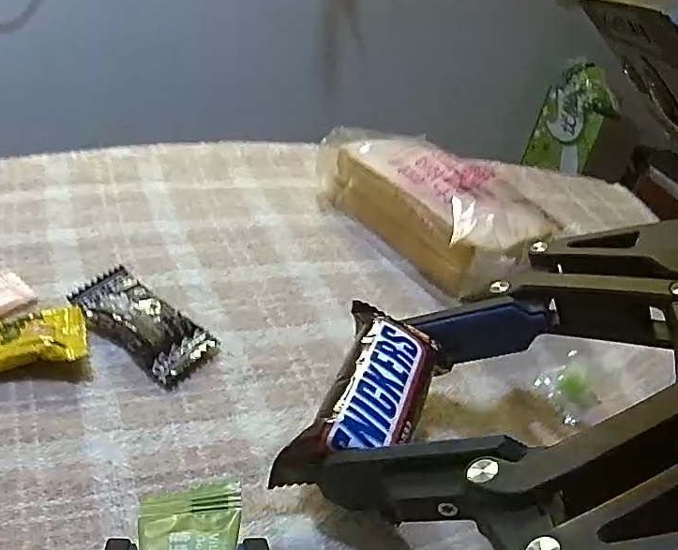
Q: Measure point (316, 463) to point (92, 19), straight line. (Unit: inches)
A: 24.9
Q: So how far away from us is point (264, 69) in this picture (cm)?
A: 73.6
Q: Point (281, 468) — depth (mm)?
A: 148
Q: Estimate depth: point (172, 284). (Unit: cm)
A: 22.4
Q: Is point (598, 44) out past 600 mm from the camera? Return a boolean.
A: true
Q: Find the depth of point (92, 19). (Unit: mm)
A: 594
